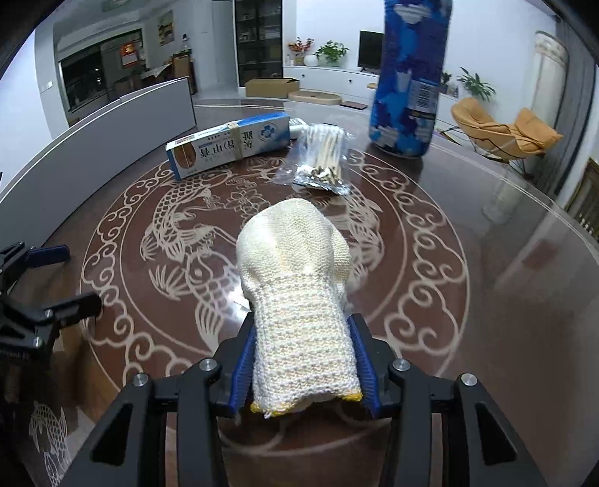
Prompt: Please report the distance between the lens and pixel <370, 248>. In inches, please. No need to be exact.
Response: 6 inches

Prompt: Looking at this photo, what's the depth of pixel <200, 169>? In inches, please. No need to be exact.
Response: 10 inches

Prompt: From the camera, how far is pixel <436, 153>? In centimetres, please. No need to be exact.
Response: 29 centimetres

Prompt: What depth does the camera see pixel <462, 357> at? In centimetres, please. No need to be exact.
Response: 10 centimetres

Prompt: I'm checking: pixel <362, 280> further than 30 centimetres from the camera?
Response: no

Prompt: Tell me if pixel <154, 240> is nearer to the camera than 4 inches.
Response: no

